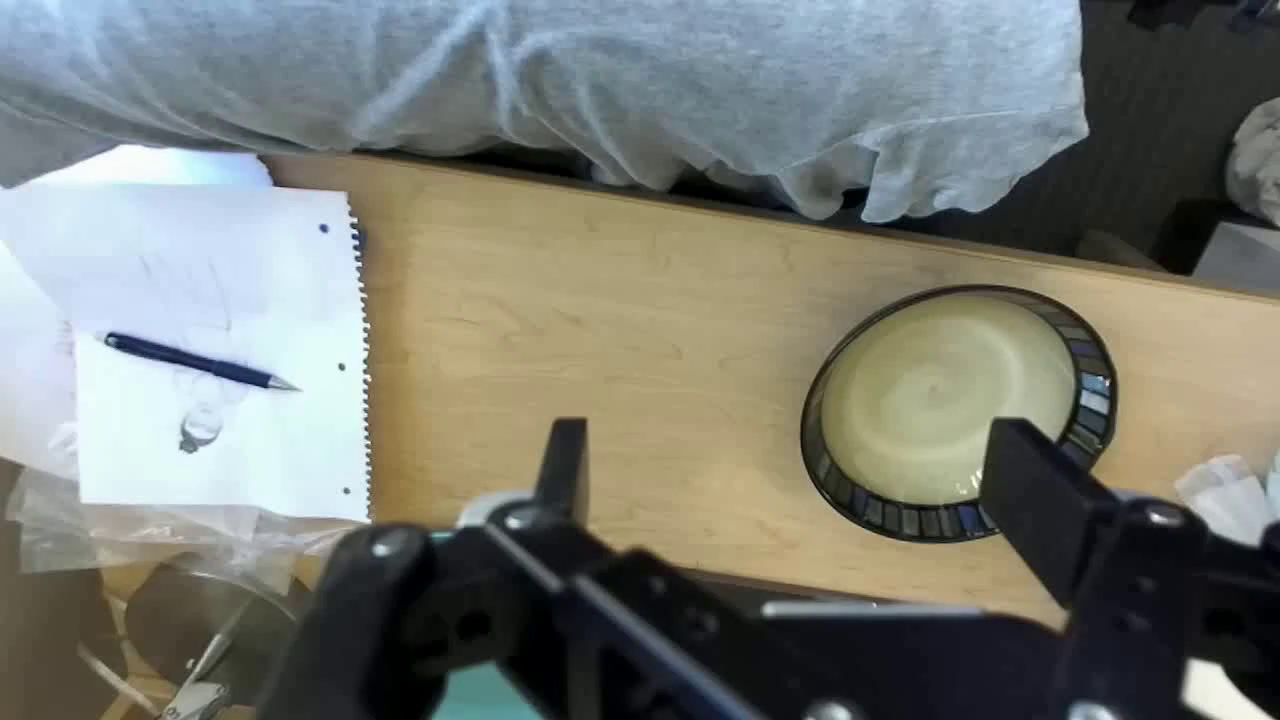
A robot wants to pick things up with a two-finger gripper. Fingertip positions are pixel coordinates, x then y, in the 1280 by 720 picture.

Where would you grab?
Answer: [[795, 466], [893, 419]]

